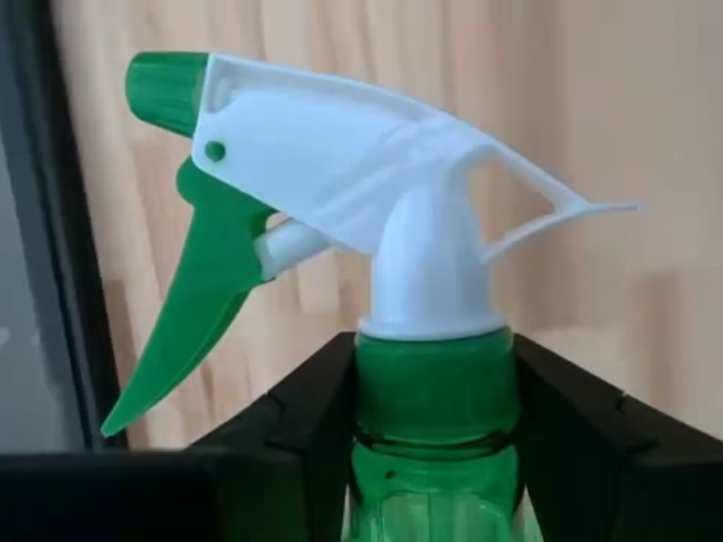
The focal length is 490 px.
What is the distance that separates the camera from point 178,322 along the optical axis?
127 millimetres

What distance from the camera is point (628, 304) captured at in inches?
8.58

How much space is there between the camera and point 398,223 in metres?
0.095

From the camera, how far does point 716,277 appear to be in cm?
20.6

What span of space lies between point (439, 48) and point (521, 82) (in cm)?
4.3

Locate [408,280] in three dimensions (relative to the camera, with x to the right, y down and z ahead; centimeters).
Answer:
(0.9, 0.2, 9.1)

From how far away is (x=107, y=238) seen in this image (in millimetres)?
297

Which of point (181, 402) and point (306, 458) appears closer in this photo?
point (306, 458)

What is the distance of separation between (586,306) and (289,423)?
0.194 meters

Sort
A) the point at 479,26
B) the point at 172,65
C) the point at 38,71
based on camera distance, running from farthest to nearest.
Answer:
1. the point at 38,71
2. the point at 479,26
3. the point at 172,65

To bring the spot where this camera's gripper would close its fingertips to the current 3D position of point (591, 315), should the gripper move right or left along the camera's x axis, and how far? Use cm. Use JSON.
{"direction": "right", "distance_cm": 9.2}

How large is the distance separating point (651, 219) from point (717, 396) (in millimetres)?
87

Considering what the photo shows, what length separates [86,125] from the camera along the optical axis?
0.964ft

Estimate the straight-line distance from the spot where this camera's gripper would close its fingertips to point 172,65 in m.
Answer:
0.090

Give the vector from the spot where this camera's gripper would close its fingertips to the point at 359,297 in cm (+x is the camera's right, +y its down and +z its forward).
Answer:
(-1.7, -0.6, 14.7)

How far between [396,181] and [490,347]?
1.47 inches

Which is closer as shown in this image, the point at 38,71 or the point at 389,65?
the point at 389,65

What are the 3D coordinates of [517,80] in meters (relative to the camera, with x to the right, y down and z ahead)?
(0.073, -0.088, 0.222)

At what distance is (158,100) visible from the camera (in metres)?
0.116

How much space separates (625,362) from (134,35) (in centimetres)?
31.1

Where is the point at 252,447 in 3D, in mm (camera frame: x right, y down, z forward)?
(-14, 22, 61)

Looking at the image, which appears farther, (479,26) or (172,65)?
(479,26)

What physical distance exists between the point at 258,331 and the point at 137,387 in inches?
5.50

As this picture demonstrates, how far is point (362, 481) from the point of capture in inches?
3.47

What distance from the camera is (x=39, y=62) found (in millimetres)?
285

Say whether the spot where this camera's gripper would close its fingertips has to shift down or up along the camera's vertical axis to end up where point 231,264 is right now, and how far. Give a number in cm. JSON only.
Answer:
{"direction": "up", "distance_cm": 2.2}

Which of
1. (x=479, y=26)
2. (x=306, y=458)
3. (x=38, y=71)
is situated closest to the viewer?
(x=306, y=458)
